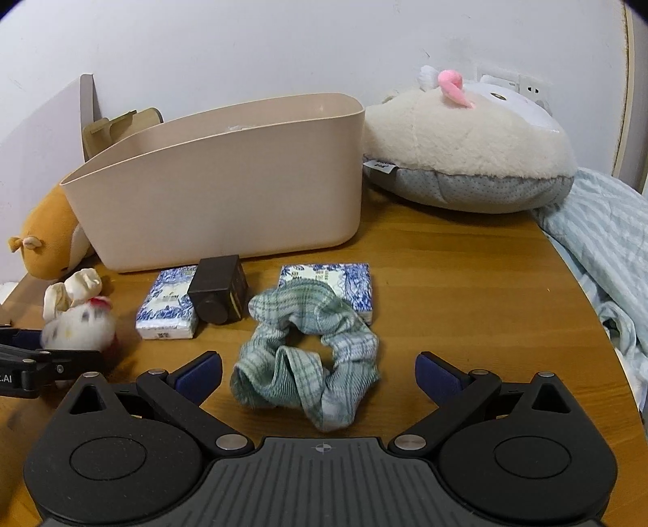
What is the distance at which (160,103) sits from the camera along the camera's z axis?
474 millimetres

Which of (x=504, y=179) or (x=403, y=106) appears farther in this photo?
(x=403, y=106)

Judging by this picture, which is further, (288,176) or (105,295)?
(105,295)

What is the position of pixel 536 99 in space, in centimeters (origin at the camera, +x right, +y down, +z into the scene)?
(39.7, -34.2, 37.7)

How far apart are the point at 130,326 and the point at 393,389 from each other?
0.691ft

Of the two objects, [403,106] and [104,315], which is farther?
[403,106]

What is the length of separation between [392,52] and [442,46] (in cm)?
8.9

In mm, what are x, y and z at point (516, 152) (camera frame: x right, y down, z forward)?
(170, -115, 206)

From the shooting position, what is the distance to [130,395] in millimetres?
74

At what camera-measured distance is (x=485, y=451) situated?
0.163 feet

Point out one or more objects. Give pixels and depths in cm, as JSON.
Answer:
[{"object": "green checked scrunchie", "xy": [308, 357], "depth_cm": 14.3}, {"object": "small dark box", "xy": [219, 292], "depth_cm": 19.4}, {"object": "big cream plush", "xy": [466, 150], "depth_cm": 22.0}]

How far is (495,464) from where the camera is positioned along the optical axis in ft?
0.15

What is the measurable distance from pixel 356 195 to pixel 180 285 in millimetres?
159

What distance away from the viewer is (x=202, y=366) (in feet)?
0.36

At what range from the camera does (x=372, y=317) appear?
8.14 inches

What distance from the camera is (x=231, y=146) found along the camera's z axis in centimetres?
18.4

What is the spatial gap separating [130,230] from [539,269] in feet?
1.22

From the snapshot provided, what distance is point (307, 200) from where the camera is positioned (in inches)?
8.81
